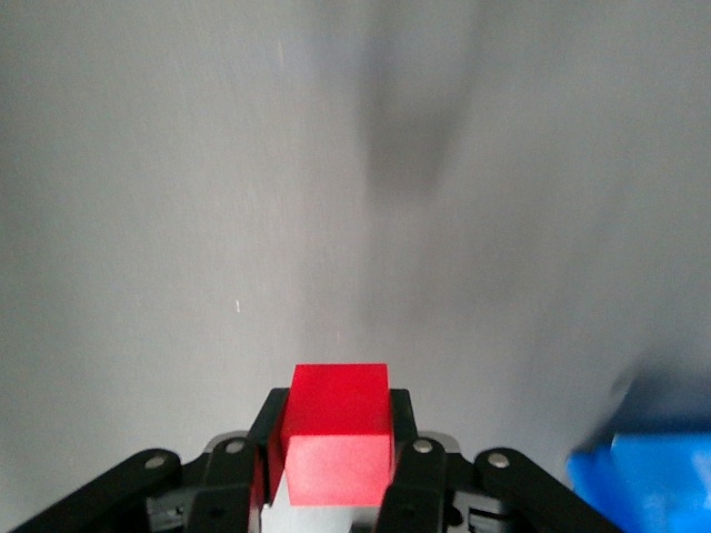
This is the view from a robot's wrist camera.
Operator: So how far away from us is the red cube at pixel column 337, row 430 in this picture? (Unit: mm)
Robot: Approximately 124 mm.
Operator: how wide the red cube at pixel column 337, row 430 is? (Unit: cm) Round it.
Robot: 3 cm wide.
